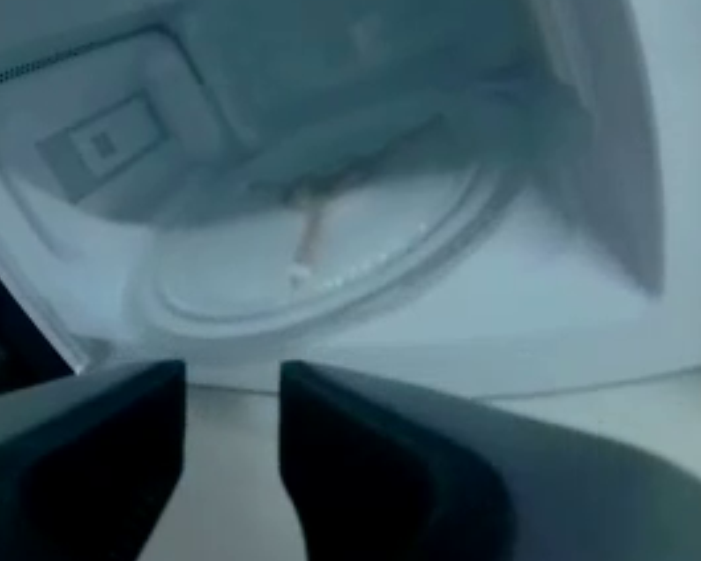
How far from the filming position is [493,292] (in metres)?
0.133

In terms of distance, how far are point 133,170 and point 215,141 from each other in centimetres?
10.3

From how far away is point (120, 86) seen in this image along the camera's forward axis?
27.9cm

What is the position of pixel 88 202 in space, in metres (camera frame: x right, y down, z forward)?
(-0.193, -0.051, 0.252)

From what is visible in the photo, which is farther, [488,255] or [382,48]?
[382,48]

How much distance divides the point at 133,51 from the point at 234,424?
31.6cm

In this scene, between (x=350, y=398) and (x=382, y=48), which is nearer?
(x=350, y=398)

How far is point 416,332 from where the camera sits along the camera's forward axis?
0.448 ft

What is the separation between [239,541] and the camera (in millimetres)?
141

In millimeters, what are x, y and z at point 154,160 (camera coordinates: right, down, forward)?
(-174, -104, 319)

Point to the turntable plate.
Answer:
(403,247)

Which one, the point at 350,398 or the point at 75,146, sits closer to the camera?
the point at 350,398

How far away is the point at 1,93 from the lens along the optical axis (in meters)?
0.169

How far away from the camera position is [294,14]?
30.4 centimetres

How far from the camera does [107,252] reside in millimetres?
254

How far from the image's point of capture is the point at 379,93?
33.8cm

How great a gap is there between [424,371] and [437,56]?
0.276 metres

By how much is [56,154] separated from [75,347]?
143 mm
